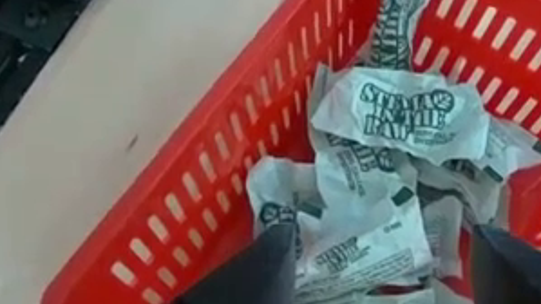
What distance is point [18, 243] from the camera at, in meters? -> 0.195 meters.
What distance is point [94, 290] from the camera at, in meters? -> 0.142 meters.
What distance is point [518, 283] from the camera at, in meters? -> 0.083 meters.
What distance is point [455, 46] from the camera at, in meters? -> 0.197 meters.
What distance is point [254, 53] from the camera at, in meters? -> 0.157 meters.
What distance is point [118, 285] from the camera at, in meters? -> 0.151 meters.
